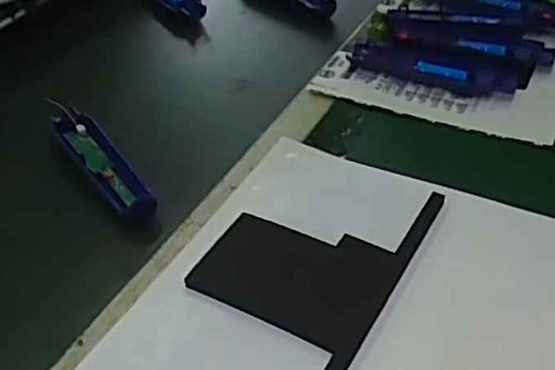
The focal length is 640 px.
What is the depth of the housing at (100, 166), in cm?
55.8
